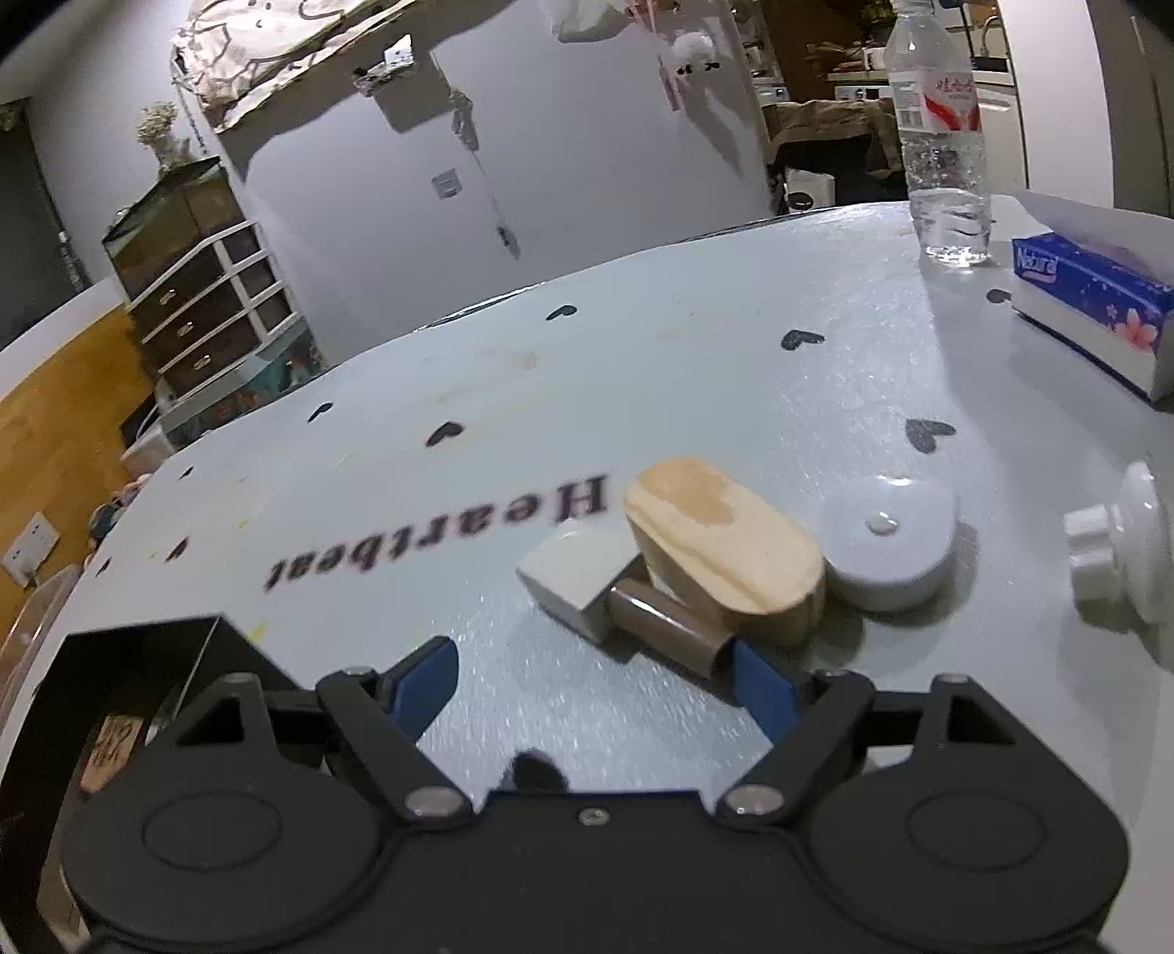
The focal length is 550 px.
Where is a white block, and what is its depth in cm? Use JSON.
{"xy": [577, 564], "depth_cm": 19.4}
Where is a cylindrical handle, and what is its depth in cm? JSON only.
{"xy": [642, 610], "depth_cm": 17.0}
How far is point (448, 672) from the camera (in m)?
0.127
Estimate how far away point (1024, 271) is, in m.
0.222
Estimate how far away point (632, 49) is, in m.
0.793
